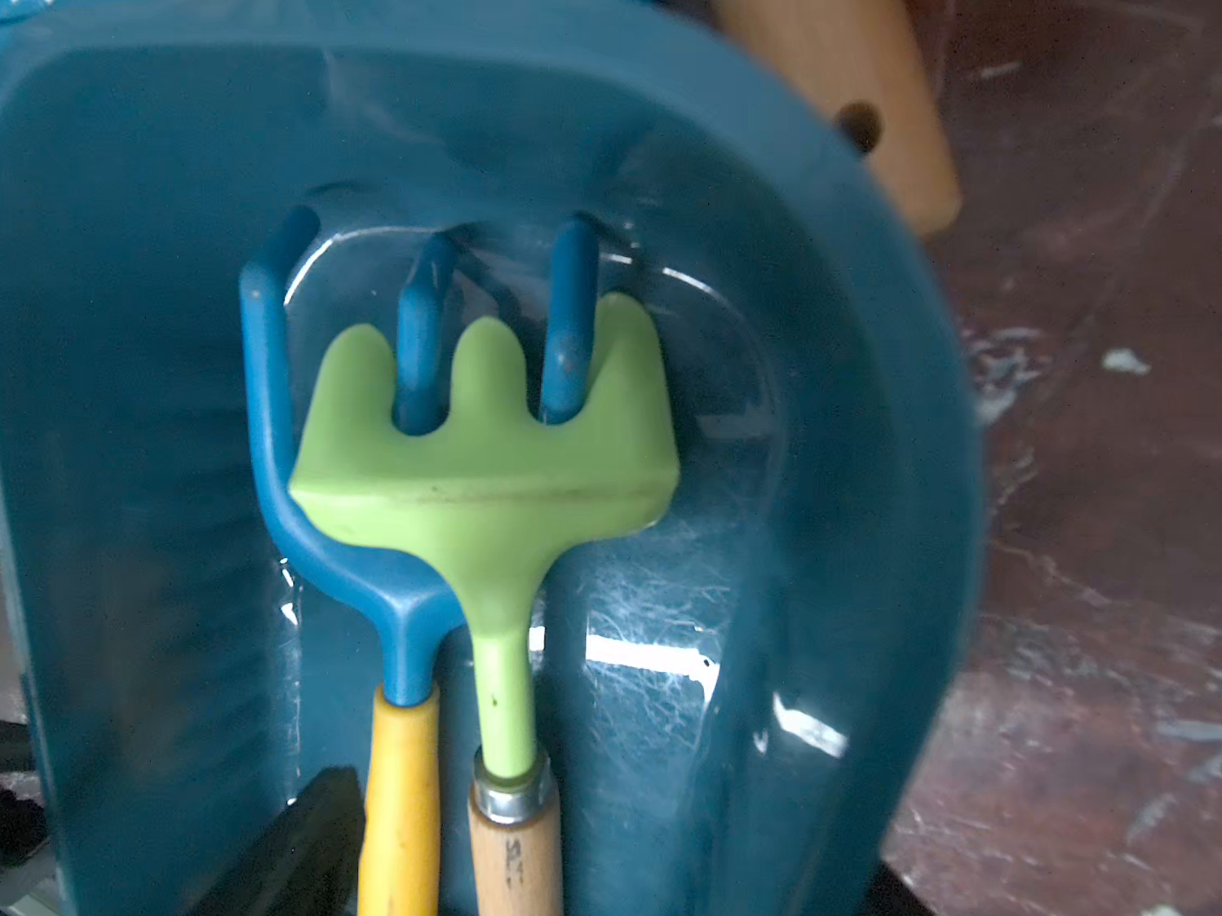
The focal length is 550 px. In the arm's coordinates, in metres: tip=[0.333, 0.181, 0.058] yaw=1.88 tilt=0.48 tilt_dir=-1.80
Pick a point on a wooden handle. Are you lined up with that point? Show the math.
Wooden handle: pixel (519, 890)
Going straight down, the gripper lands at: (628, 664)
Offset right in the picture ≈ -0.019 m
Offset up in the picture ≈ -0.051 m
Picture right, in the arm's axes = (cos(yaw), sin(yaw)) = (cos(1.88), sin(1.88)) = (-0.304, 0.953)
Picture up, in the arm's axes = (-sin(yaw), cos(yaw)) = (-0.953, -0.304)
Move = offset right · picture right + offset up · picture up = -0.019 · (-0.304, 0.953) + (-0.051) · (-0.953, -0.304) = (0.054, -0.003) m
Goal = tip + move = (0.333, 0.181) + (0.054, -0.003) = (0.387, 0.178) m
Length of the move = √(0.054² + (-0.003)²) = 0.054 m
Lined up (within 0.02 m)? 0.054 ≥ 0.02, so no
